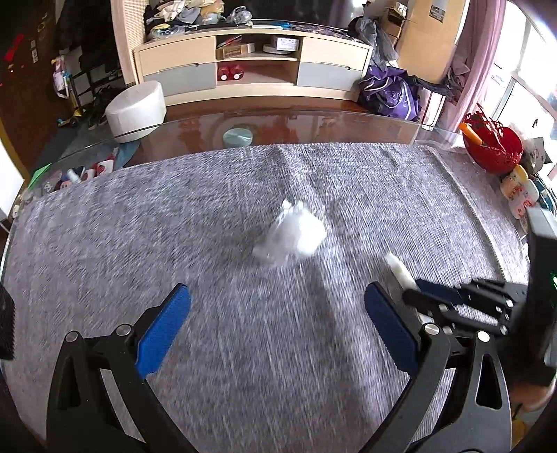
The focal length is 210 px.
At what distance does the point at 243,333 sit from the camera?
0.151 meters

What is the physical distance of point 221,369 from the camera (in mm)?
132

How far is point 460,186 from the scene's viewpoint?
284 millimetres

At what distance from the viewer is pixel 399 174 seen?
0.908 ft

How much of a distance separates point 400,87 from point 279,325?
1.684 meters

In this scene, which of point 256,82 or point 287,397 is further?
point 256,82

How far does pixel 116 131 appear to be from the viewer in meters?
0.732

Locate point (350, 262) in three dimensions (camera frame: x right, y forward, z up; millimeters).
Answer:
(67, 194, -36)

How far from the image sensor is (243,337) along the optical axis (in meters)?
0.150

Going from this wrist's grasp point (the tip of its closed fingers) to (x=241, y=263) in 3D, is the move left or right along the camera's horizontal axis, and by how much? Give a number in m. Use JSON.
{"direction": "left", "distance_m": 0.033}

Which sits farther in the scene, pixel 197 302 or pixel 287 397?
pixel 197 302

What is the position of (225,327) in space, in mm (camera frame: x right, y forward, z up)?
(-43, 152, -81)

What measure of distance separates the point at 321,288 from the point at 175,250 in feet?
0.449

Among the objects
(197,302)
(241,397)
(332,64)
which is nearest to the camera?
(241,397)

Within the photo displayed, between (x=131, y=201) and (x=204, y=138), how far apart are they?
15.1 centimetres

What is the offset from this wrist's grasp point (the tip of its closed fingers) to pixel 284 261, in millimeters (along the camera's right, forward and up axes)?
(5, 58, 2)

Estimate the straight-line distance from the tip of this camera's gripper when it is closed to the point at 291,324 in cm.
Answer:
5.4

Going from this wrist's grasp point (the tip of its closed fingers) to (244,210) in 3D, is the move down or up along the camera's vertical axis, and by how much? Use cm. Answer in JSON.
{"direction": "up", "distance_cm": 4.9}

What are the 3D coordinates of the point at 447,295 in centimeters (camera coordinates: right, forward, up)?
(15.1, 14.1, -6.4)

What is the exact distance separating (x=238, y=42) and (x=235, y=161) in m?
1.265

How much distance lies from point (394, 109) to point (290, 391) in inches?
63.08

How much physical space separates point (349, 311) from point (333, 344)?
3.2 centimetres

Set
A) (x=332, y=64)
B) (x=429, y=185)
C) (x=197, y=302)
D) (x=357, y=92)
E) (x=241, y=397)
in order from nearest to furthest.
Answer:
(x=241, y=397)
(x=197, y=302)
(x=429, y=185)
(x=332, y=64)
(x=357, y=92)

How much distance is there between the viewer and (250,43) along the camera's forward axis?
989 millimetres

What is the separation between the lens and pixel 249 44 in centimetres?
98.5

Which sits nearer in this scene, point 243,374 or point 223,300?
point 243,374

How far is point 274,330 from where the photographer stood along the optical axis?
6.08 inches
